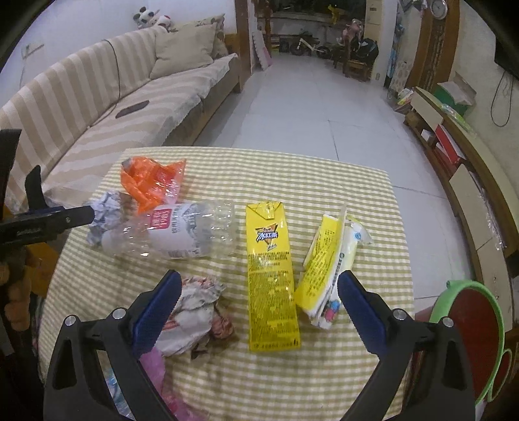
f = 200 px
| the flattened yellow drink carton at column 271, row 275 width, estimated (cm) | 4 |
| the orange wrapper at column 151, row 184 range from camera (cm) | 24 |
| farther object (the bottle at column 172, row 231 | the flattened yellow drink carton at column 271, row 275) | bottle |
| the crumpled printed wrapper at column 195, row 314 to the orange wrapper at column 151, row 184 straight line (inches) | 7 |
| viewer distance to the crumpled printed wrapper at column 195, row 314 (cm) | 14 |
